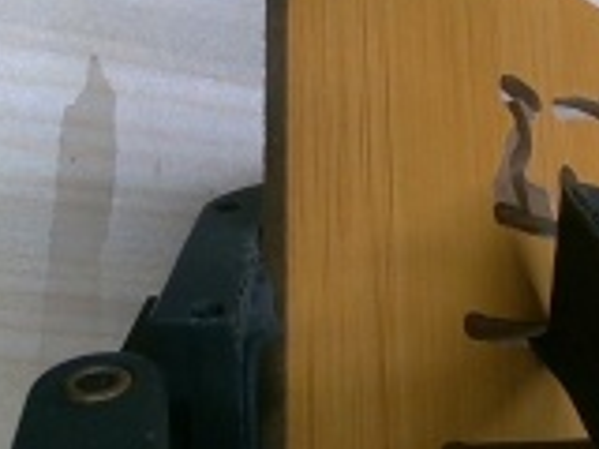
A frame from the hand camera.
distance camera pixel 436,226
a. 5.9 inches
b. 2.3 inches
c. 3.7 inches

c. 3.7 inches

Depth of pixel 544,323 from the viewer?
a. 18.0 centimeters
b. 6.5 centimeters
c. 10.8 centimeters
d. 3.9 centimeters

c. 10.8 centimeters

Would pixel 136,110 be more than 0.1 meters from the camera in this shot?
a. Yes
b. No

a. Yes

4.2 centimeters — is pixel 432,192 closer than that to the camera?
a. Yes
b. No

b. No

